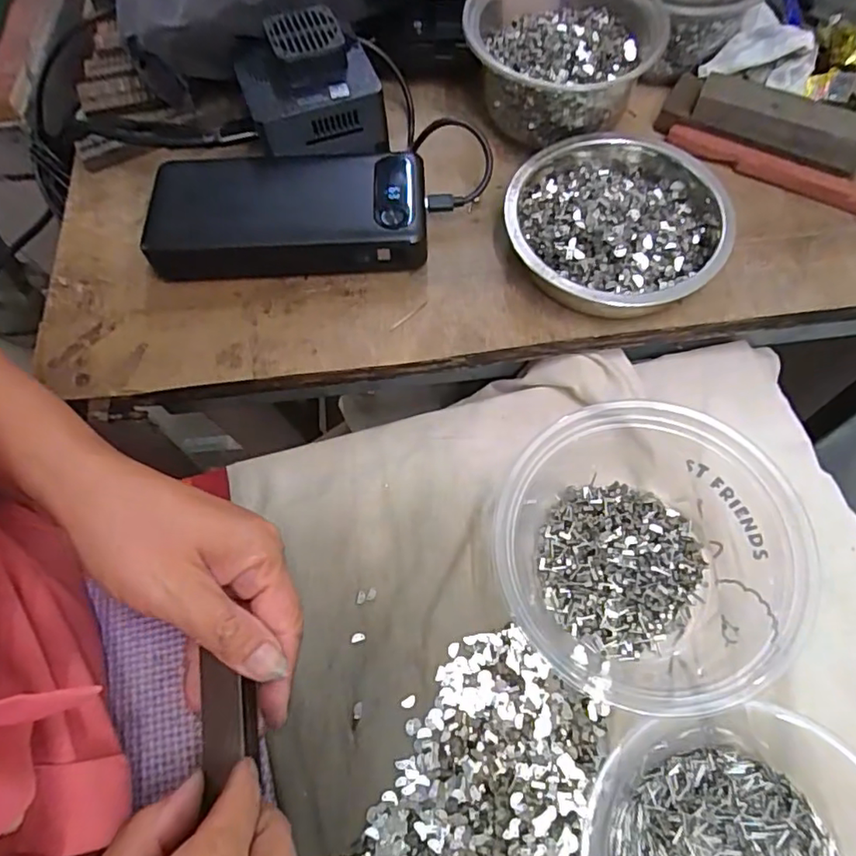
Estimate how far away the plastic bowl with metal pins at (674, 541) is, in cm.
27.4
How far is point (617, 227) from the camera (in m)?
0.314
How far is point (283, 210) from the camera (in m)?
0.326
